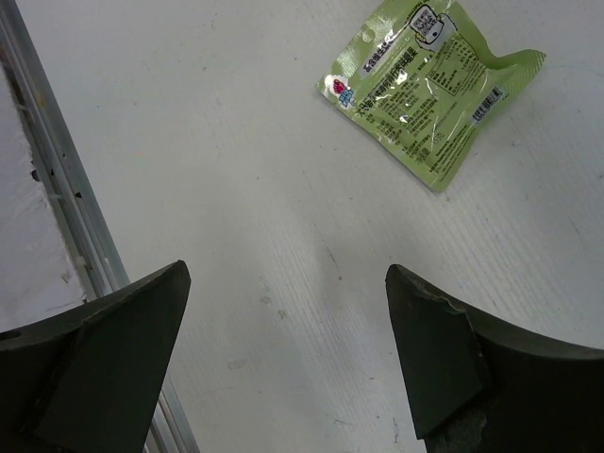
depth of the surface at 228,81: 26.9 cm
relative depth the surface at 249,100 wrt the surface at 563,152: 5.8 cm
more remote of the surface at 45,381 and the surface at 237,41: the surface at 237,41
closer to viewer the surface at 440,144 vs the surface at 232,342: the surface at 440,144
